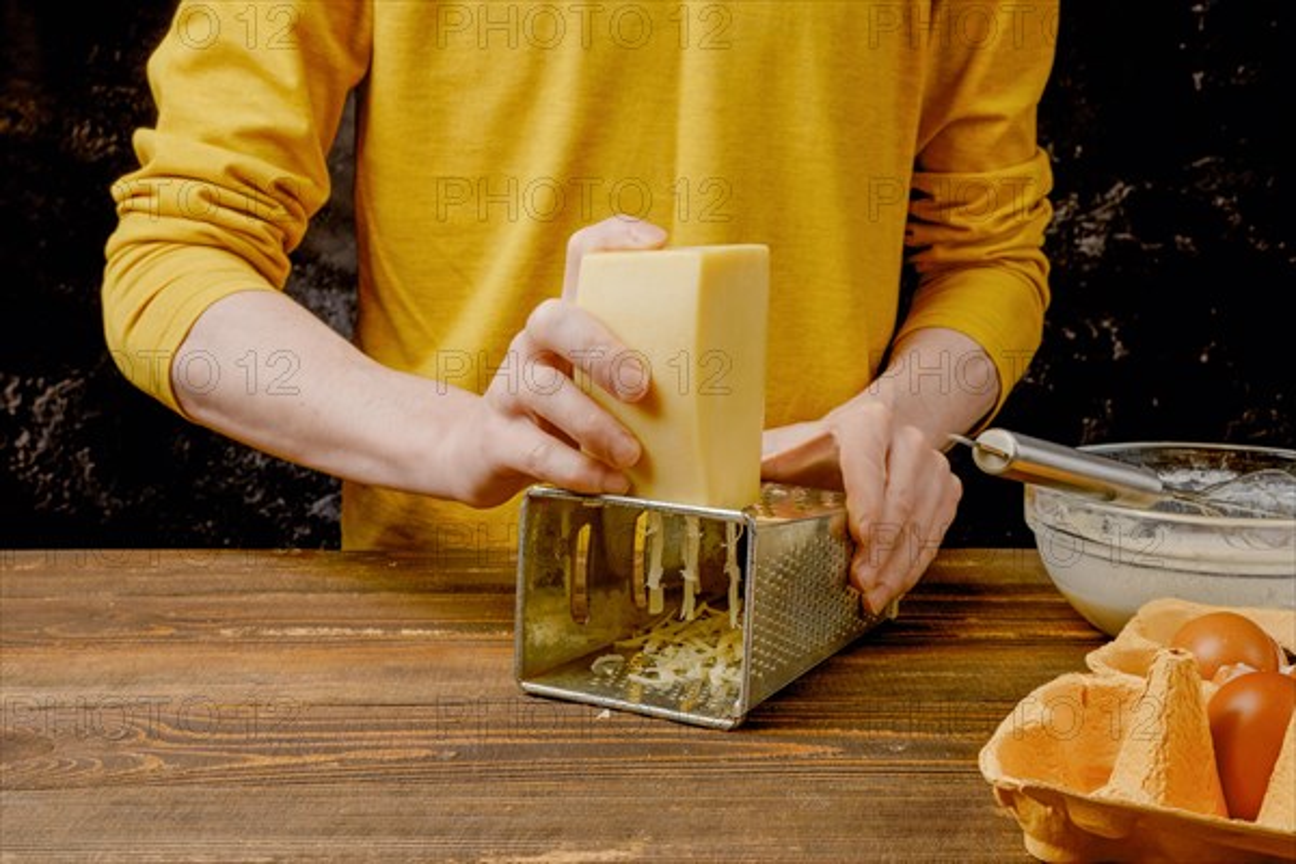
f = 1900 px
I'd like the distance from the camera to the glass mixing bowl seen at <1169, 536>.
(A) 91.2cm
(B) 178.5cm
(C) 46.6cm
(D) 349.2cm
(A) 91.2cm
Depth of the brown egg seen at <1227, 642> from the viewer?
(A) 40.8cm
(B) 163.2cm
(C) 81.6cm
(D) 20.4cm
(C) 81.6cm
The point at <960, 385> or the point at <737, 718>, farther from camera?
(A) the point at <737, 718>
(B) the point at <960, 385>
(B) the point at <960, 385>
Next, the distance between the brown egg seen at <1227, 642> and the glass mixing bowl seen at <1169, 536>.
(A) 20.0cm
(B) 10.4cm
(B) 10.4cm
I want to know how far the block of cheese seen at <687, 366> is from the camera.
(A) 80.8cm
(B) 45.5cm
(A) 80.8cm
